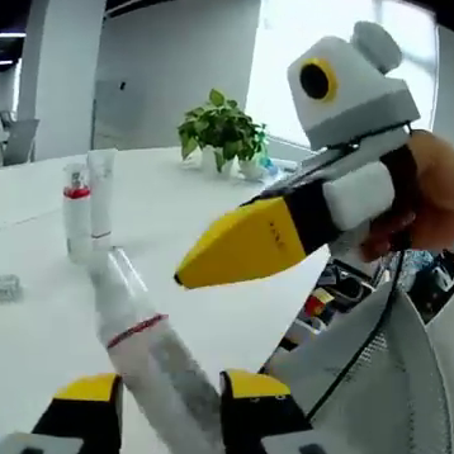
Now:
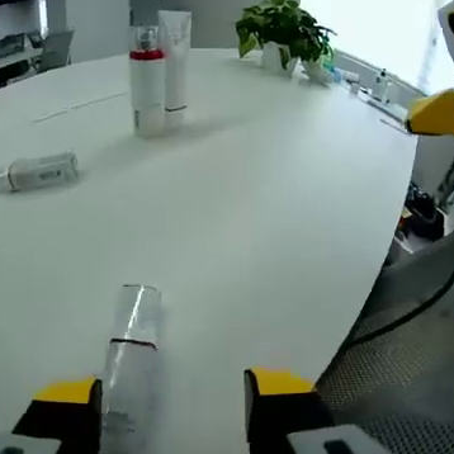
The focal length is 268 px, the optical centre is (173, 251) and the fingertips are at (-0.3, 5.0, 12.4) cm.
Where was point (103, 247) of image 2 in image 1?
[35, 355]
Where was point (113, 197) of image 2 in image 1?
[45, 315]
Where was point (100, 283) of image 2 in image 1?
[32, 381]
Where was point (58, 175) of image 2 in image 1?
[6, 293]
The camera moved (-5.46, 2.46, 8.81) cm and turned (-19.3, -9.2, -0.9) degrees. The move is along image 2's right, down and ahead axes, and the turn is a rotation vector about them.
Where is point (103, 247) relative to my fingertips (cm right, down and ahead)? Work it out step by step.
Same point in image 1: (35, 355)
Lens distortion: too large to triangulate
Depth by eye: about 22.7 cm
Right of the camera = (x - centre x) * depth / focal length = (103 - 173) * 22.7 / 268 = -5.9 cm
Down from the camera = (y - centre y) * depth / focal length = (247 - 251) * 22.7 / 268 = -0.3 cm
Offset = (right, down, depth) - fingertips = (-5.9, -0.3, 22.7) - (-0.3, 5.0, 12.4) = (-5.6, -5.3, 10.3) cm
Is that point where the fingertips would close? no
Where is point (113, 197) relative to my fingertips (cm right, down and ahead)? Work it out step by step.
Same point in image 1: (45, 315)
Lens distortion: too large to triangulate
Depth by eye: about 27.2 cm
Right of the camera: about -6.2 cm
Down from the camera: about -5.7 cm
Offset = (right, down, depth) - fingertips = (-6.2, -5.7, 27.2) - (-0.3, 5.0, 12.4) = (-5.9, -10.7, 14.8) cm
Is that point where the fingertips would close? no
